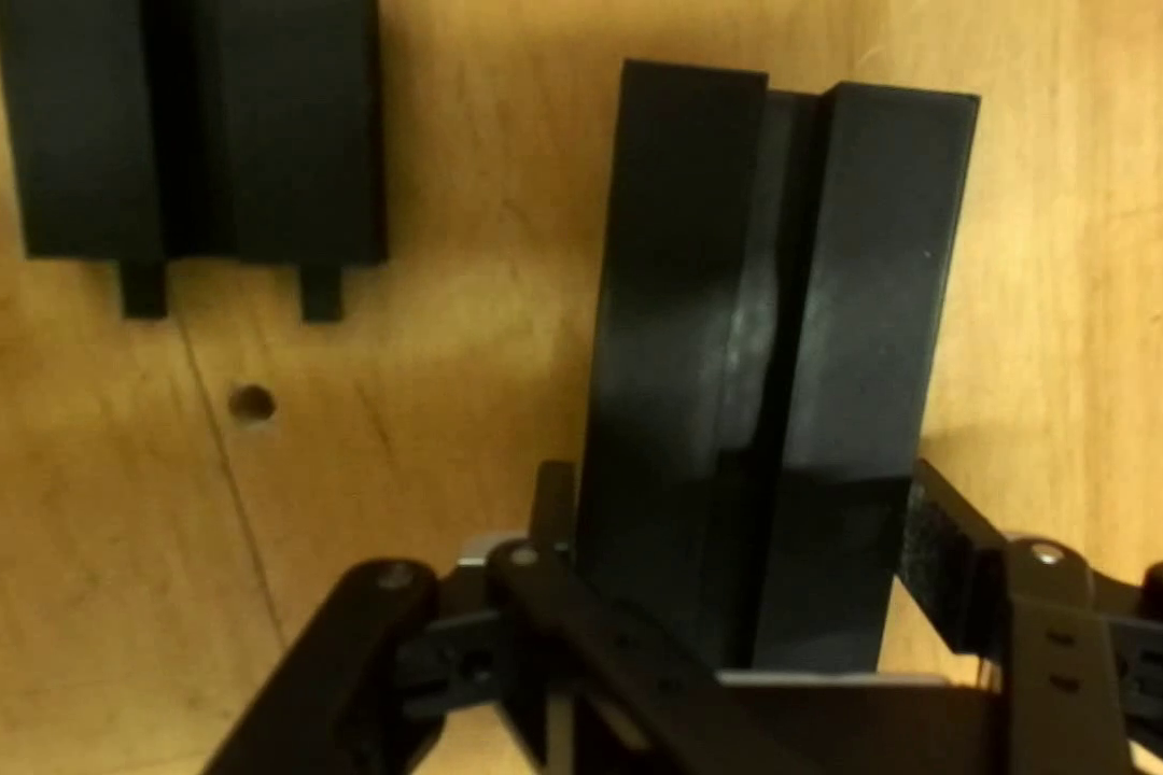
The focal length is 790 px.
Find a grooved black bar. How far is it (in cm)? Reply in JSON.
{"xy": [898, 127], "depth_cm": 14.2}
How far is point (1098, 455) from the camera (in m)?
0.181
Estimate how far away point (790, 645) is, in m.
0.165
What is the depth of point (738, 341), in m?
0.156
